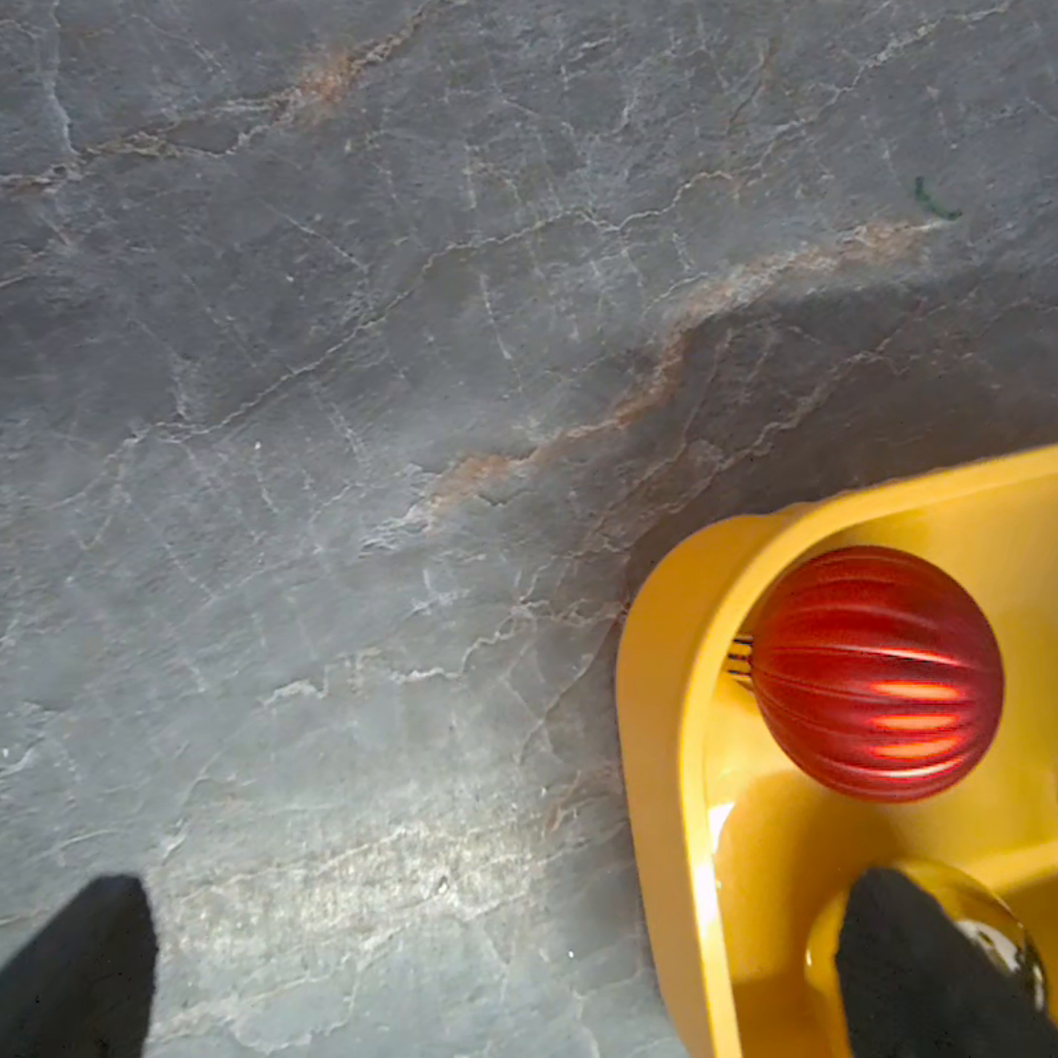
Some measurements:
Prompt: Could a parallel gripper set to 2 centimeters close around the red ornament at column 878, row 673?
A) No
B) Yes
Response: A

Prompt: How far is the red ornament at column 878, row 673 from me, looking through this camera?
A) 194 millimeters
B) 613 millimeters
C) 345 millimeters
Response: A

